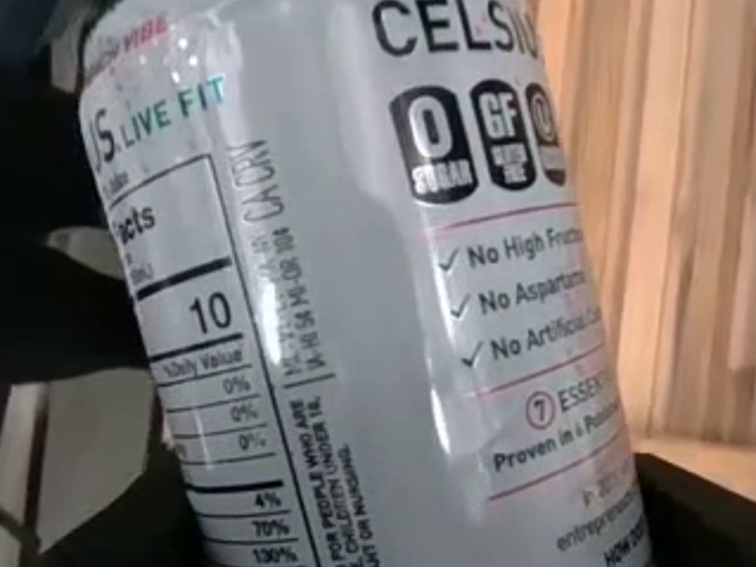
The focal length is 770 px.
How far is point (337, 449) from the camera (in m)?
0.076
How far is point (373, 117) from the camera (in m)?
0.074
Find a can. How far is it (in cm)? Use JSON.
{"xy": [321, 131], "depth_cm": 7.4}
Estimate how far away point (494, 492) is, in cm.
7.7
